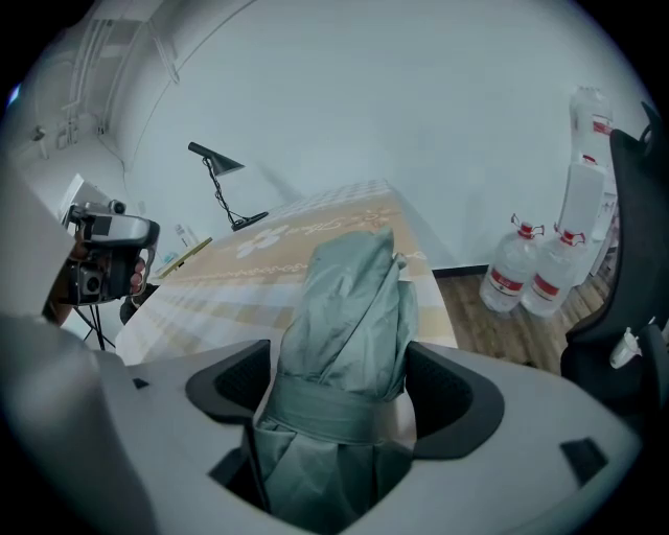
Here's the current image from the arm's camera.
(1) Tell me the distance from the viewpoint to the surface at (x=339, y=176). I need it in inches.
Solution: 30.4
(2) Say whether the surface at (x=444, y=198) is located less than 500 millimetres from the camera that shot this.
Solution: No.
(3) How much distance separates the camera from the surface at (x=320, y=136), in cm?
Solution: 66.0
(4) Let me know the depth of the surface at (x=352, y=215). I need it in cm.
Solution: 36.5
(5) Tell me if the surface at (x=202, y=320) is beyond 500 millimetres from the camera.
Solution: No.
